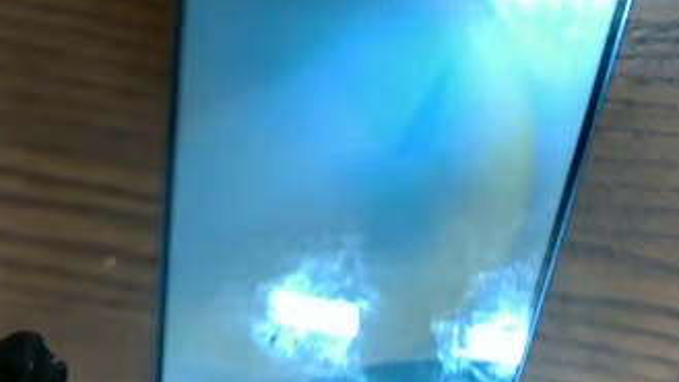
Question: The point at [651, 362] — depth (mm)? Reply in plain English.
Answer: Close to 147 millimetres.

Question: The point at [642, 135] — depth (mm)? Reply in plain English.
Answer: Close to 126 millimetres.

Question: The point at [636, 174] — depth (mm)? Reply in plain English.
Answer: Close to 129 millimetres.

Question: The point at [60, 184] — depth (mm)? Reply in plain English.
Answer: Close to 146 millimetres.

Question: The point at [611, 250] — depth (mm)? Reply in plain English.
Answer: Close to 137 millimetres.

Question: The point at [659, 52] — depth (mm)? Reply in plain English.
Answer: Close to 119 millimetres.

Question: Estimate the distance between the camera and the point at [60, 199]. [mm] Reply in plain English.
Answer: Its depth is about 147 millimetres.

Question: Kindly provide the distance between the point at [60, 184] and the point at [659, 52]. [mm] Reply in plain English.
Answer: 123 millimetres or so.

